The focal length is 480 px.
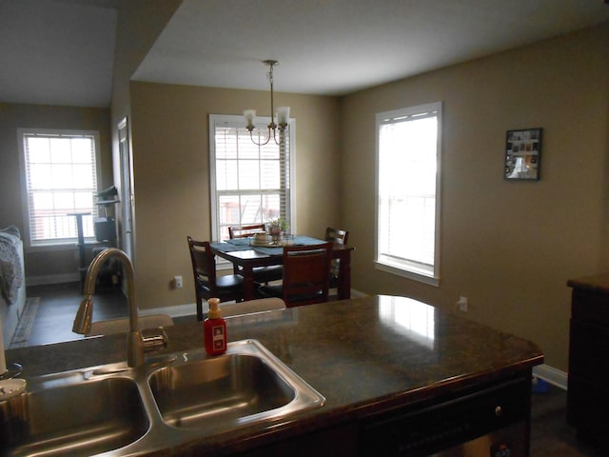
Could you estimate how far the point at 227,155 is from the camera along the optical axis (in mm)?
5129

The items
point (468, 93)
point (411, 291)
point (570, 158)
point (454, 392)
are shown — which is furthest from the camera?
point (411, 291)

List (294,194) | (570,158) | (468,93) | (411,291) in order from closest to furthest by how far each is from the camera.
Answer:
(570,158), (468,93), (411,291), (294,194)

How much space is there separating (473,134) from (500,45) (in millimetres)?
704

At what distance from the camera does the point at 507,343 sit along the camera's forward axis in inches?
62.2

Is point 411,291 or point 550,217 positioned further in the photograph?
point 411,291

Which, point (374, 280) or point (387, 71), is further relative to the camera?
point (374, 280)

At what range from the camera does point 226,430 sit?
106 centimetres

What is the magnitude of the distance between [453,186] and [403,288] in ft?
3.93

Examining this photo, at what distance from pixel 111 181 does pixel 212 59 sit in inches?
156

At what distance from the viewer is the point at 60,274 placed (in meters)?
6.83

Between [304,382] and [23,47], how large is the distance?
5689 mm

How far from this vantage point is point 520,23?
284 centimetres

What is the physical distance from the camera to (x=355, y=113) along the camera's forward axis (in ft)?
17.5

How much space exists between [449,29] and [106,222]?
16.4ft

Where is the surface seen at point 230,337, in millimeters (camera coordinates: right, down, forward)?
(-258, 381, 1661)

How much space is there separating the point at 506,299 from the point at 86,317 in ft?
10.4

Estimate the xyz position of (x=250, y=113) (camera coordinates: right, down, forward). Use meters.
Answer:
(-0.46, -0.99, 4.11)

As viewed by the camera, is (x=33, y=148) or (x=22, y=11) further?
(x=33, y=148)

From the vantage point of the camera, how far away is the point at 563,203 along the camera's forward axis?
10.2 feet

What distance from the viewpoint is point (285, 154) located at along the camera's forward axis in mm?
5434

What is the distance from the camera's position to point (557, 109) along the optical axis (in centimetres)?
314

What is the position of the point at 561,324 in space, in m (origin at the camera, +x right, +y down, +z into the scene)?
(1.72, 0.64, 3.18)
